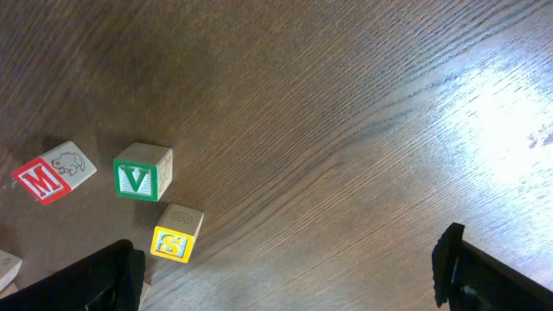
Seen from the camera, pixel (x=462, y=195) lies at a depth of 0.228 m.
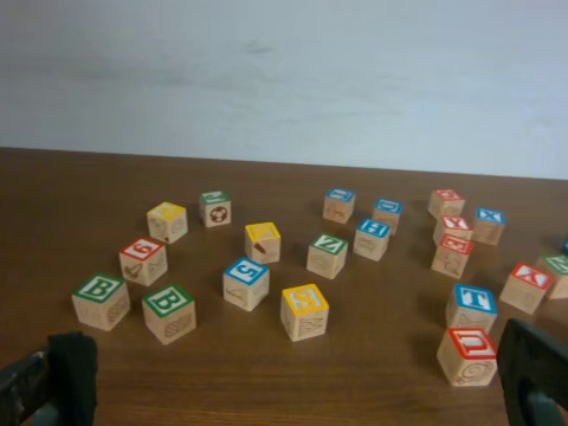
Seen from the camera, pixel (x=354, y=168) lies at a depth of 0.621 m.
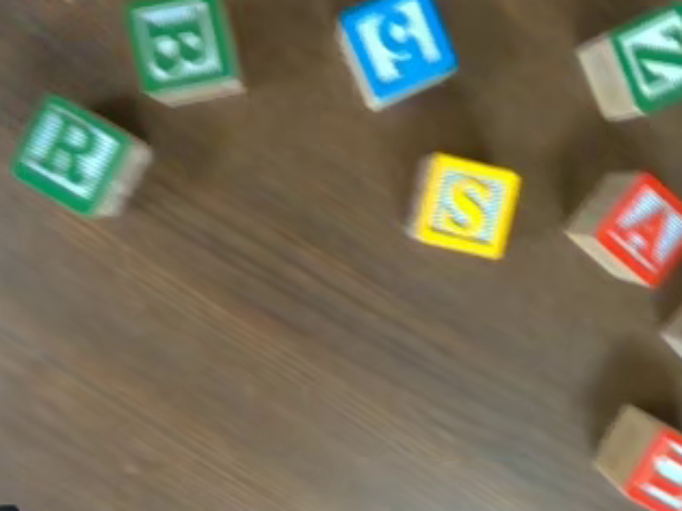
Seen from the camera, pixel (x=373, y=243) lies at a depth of 0.273 m.
